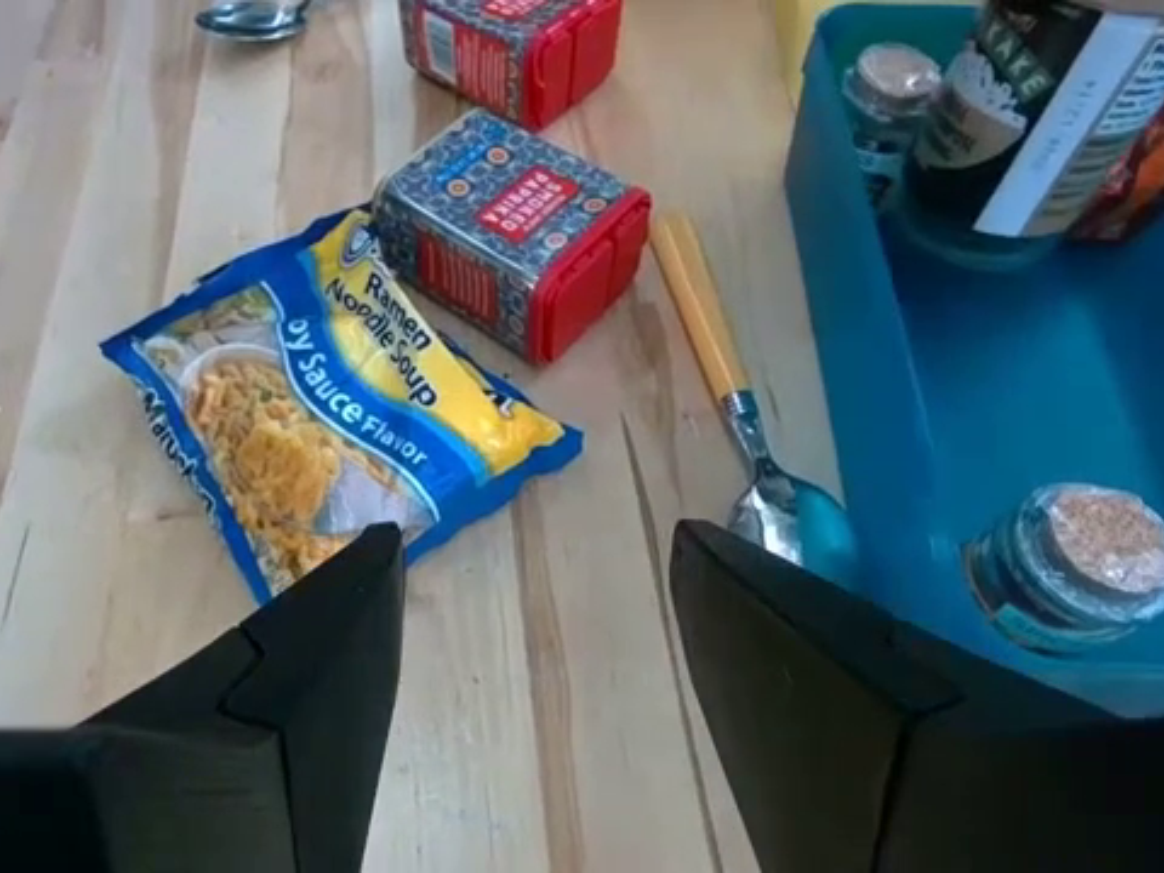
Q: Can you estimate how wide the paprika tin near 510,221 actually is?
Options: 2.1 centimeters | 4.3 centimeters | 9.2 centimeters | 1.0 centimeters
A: 9.2 centimeters
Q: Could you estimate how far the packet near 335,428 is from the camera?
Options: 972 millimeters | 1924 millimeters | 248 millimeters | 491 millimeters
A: 248 millimeters
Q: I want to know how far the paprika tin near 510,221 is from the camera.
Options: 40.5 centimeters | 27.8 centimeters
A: 27.8 centimeters
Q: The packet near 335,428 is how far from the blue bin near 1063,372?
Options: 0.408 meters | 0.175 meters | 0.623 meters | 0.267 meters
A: 0.267 meters
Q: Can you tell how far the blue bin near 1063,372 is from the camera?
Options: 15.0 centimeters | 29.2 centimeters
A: 29.2 centimeters
